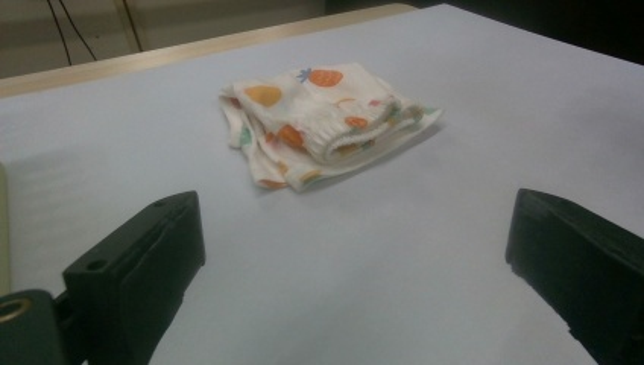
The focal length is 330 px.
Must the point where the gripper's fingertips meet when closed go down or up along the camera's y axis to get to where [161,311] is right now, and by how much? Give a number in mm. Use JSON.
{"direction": "down", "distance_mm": 20}

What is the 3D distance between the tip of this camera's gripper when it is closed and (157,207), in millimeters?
60

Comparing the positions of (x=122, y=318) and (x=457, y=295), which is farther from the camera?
(x=457, y=295)

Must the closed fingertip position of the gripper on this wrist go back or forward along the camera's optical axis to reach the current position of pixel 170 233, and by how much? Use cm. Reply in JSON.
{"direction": "back", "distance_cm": 3.8}

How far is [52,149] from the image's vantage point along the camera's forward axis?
24.6 centimetres

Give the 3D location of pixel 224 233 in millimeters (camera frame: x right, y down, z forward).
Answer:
(-59, 30, 198)

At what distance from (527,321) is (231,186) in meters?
0.190

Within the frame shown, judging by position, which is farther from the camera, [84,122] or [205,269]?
[84,122]

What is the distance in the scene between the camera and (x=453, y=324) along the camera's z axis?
0.163m

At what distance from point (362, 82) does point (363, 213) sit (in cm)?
14.9

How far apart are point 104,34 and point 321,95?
125.1cm

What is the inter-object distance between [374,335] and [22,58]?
4.666 feet

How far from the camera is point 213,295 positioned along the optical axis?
0.553 ft

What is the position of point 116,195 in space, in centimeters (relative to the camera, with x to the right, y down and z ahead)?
(-13.6, 0.8, 21.6)

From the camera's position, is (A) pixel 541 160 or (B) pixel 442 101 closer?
(A) pixel 541 160

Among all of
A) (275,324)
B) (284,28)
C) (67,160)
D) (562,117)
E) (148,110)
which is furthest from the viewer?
(284,28)

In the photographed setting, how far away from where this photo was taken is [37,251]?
182 millimetres

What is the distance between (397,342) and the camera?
156 mm

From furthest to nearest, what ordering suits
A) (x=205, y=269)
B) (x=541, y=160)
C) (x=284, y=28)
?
(x=284, y=28)
(x=541, y=160)
(x=205, y=269)

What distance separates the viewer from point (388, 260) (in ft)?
0.620

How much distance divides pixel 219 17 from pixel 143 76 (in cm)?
126.7

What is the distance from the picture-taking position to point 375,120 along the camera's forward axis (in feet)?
0.774

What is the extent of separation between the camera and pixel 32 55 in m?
1.067

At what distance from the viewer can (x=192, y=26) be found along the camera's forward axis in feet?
4.495

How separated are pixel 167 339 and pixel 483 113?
1.020ft

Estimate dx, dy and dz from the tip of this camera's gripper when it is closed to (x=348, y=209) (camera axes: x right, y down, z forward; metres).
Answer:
(0.008, 0.010, 0.103)

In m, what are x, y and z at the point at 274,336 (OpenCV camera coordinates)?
(-0.023, 0.073, 0.155)
